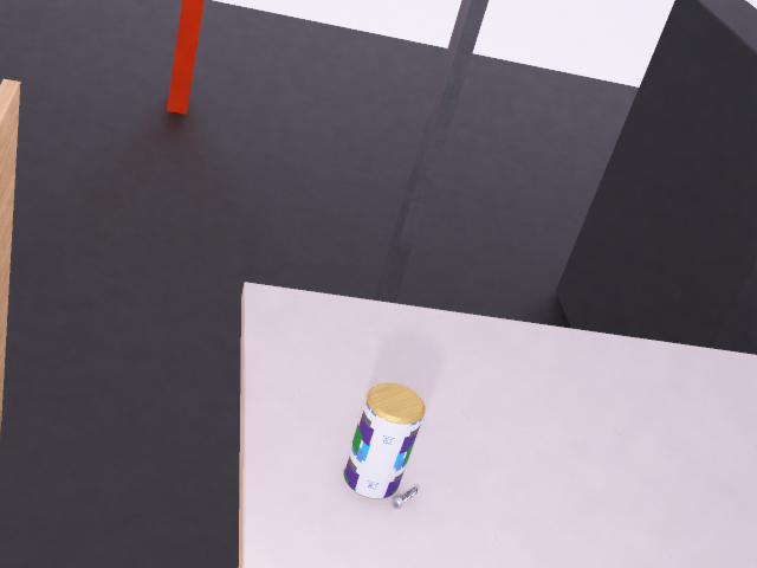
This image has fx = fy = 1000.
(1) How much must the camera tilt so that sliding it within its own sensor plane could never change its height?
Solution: about 58°
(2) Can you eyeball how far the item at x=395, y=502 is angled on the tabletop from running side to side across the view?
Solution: about 49°
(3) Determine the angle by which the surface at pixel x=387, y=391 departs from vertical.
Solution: about 90°
